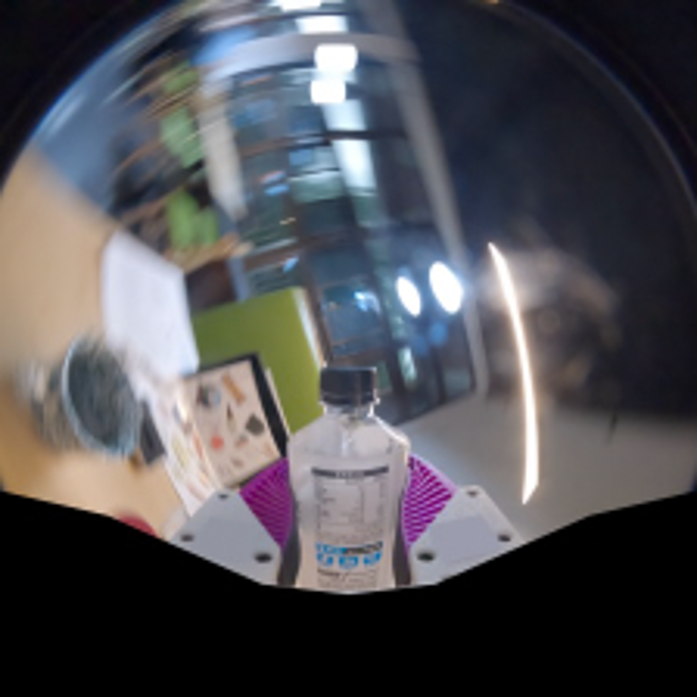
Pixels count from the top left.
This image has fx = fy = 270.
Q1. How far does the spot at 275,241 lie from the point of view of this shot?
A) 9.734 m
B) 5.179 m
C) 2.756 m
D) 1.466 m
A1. C

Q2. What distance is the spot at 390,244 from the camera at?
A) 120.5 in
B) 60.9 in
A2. A

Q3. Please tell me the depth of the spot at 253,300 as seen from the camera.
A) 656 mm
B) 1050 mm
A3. B

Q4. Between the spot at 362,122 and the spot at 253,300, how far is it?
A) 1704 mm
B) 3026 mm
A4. B

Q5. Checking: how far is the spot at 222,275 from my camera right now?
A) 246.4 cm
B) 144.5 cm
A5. A

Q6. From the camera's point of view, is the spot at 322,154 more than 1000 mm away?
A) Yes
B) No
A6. A

